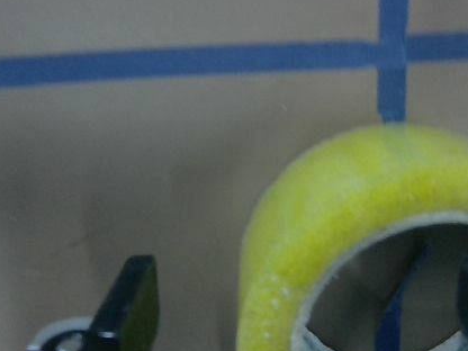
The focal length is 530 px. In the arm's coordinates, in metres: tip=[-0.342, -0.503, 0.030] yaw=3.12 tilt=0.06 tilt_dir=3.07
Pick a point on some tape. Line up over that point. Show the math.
Tape: pixel (376, 191)
Where the gripper would land: (306, 273)
Gap right in the image ~ 0.015 m
Gap up in the image ~ 0.032 m
Image right, in the arm's axes = (cos(yaw), sin(yaw)) = (cos(3.12), sin(3.12)) = (-1.000, 0.022)
Image up, in the arm's axes = (-sin(yaw), cos(yaw)) = (-0.022, -1.000)
Move = gap right * image right + gap up * image up = 0.015 * (-1.000, 0.022) + 0.032 * (-0.022, -1.000) = (-0.016, -0.032) m
Goal = tip + move = (-0.342, -0.503) + (-0.016, -0.032) = (-0.358, -0.535) m
Distance to move = sqrt((-0.016)**2 + (-0.032)**2) = 0.036 m
Lined up before moving (within 0.02 m)? 0.036 >= 0.02, so no
